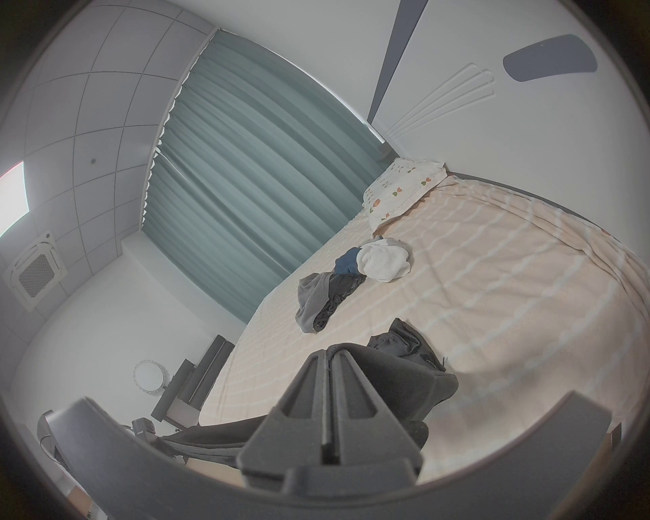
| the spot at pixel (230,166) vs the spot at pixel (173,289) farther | The spot at pixel (173,289) |
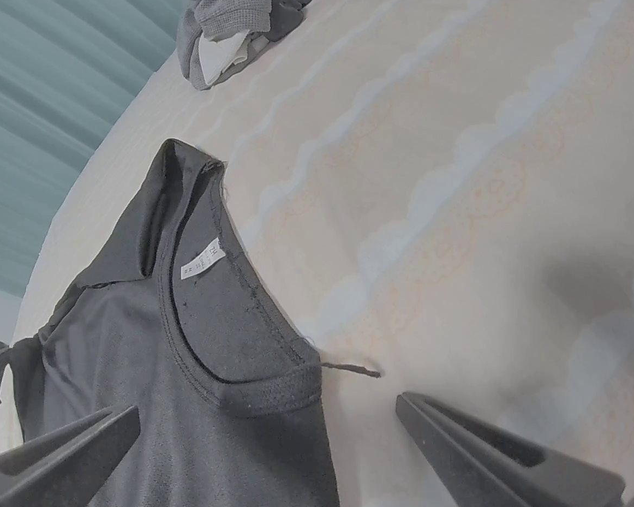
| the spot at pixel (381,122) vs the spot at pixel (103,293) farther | The spot at pixel (103,293) |
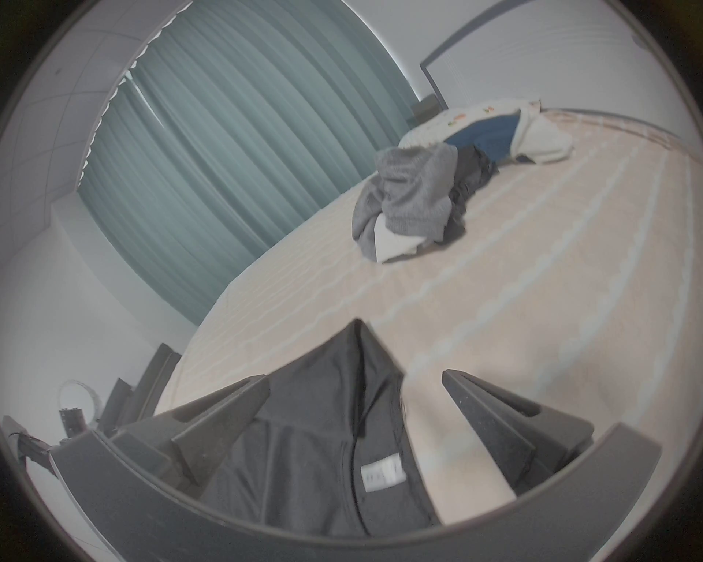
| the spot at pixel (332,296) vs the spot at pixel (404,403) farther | The spot at pixel (332,296) |
